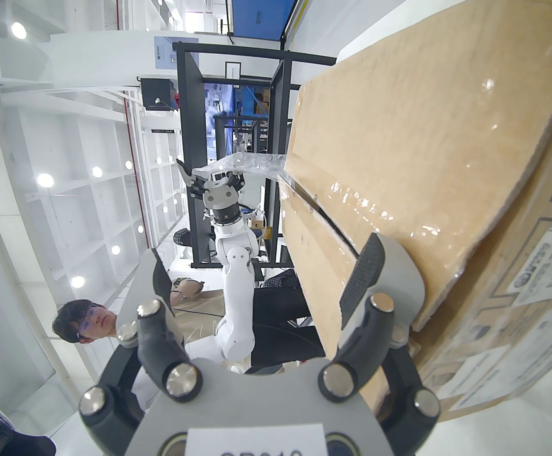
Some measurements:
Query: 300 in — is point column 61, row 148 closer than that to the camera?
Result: Yes.
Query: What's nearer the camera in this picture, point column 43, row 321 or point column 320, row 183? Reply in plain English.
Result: It looks like point column 320, row 183 is nearer.
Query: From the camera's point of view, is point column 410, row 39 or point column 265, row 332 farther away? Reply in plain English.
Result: point column 265, row 332
